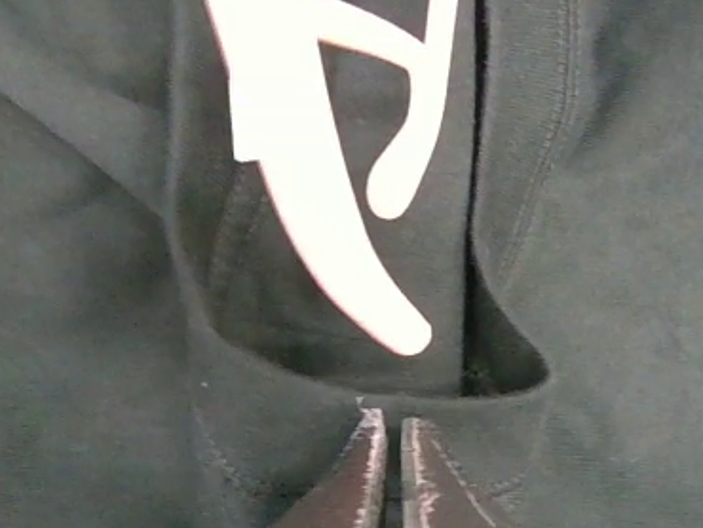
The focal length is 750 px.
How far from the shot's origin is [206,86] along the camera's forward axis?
0.156 metres

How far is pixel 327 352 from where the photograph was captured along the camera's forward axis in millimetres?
163

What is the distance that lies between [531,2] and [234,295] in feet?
0.299

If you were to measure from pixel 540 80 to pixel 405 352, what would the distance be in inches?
2.71

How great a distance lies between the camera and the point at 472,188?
0.544 feet

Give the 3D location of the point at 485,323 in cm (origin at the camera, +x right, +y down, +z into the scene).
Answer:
(3.1, 1.4, 17.0)

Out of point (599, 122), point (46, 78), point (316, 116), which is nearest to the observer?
point (316, 116)

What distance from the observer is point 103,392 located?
0.168m

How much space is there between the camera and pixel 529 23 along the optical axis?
16.8 centimetres

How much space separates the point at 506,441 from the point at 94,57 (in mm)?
119

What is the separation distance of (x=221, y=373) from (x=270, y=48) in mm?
71

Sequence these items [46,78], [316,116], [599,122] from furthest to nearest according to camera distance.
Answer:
[599,122] → [46,78] → [316,116]

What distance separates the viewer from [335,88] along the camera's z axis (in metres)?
0.161

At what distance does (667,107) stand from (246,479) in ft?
0.413

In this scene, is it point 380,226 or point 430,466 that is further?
point 380,226

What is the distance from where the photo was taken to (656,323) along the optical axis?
177 millimetres

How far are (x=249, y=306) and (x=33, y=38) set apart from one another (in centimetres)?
6.7

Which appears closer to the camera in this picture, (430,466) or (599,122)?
(430,466)

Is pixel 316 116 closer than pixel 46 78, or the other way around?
pixel 316 116

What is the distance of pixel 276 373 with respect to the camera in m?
0.144

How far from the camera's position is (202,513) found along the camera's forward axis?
163 millimetres

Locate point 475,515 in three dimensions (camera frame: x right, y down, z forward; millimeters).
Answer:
(16, 32, 92)

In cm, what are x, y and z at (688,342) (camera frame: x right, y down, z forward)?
(8.3, 1.9, 17.7)
